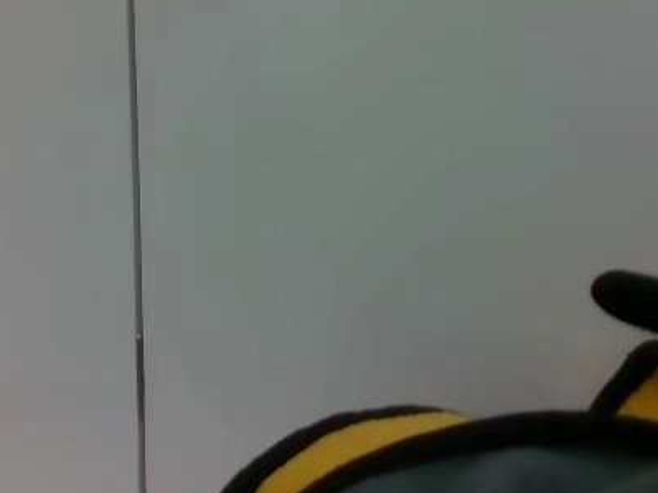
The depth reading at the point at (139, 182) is 536 mm.
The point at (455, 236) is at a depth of 422 mm.
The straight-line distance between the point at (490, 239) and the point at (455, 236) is 16 mm.
